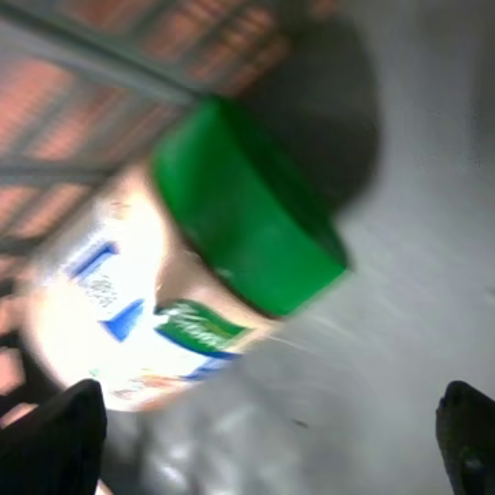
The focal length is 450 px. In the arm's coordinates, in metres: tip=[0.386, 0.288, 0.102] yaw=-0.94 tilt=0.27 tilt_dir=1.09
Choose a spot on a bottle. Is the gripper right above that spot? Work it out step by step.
Bottle: at (168, 275)
Going straight down, the gripper lands at: (291, 288)
Gap right in the picture ≈ -0.027 m
Gap up in the picture ≈ 0.022 m
Picture right, in the arm's axes = (cos(yaw), sin(yaw)) = (cos(-0.94), sin(-0.94)) = (0.590, -0.808)
Picture up, in the arm's axes = (-sin(yaw), cos(yaw)) = (0.808, 0.590)
Move = gap right × picture right + gap up × picture up = -0.027 × (0.590, -0.808) + 0.022 × (0.808, 0.590) = (0.002, 0.035) m
Target = tip + move = (0.386, 0.288) + (0.002, 0.035) = (0.388, 0.323) m
Length of the move = √(0.002² + 0.035²) = 0.035 m
Lined up (within 0.02 m)? 0.035 ≥ 0.02, so no
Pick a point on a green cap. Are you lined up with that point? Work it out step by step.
Green cap: at (252, 206)
Going straight down, the gripper lands at: (291, 288)
Gap right in the picture ≈ -0.007 m
Gap up in the picture ≈ 0.040 m
Picture right, in the arm's axes = (cos(yaw), sin(yaw)) = (cos(-0.94), sin(-0.94)) = (0.590, -0.808)
Picture up, in the arm's axes = (-sin(yaw), cos(yaw)) = (0.808, 0.590)
Move = gap right × picture right + gap up × picture up = -0.007 × (0.590, -0.808) + 0.040 × (0.808, 0.590) = (0.028, 0.029) m
Target = tip + move = (0.386, 0.288) + (0.028, 0.029) = (0.414, 0.317) m
Length of the move = √(0.028² + 0.029²) = 0.040 m
Lined up (within 0.02 m)? 0.040 ≥ 0.02, so no
